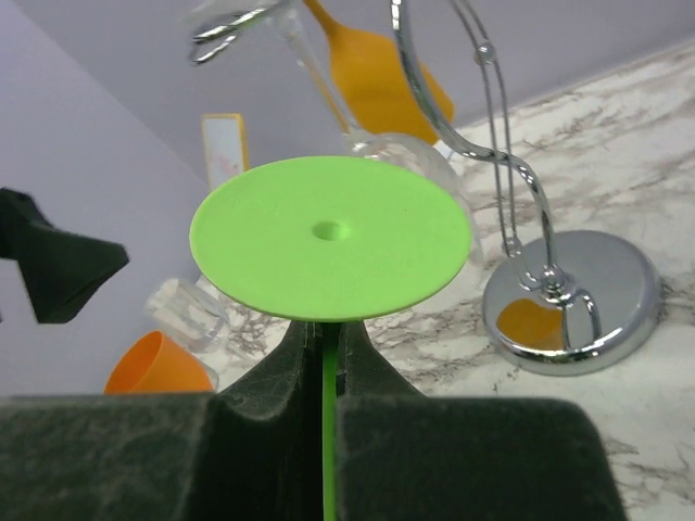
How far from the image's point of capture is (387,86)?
321 millimetres

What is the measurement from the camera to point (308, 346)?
10.5 centimetres

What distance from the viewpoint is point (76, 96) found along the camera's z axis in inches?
33.67

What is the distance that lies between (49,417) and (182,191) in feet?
3.490

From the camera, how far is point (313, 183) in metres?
0.128

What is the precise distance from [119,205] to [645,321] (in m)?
0.924

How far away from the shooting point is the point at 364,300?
0.304 feet

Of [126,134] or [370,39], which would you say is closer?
[370,39]

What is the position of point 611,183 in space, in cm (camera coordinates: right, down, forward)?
(27.4, -8.4, 44.2)

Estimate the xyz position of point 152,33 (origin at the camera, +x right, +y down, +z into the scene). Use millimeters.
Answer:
(-357, -415, 757)

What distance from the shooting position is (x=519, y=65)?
0.616 metres

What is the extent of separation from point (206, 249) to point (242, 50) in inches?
29.21

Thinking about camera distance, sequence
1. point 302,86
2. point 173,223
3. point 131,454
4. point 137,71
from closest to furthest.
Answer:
point 131,454 → point 302,86 → point 137,71 → point 173,223

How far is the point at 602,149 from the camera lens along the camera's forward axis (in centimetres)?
48.4

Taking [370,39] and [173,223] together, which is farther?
[173,223]

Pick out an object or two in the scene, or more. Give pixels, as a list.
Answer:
- clear glass (186, 310)

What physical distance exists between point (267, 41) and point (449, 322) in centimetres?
55.8

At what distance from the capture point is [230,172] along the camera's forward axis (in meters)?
0.663
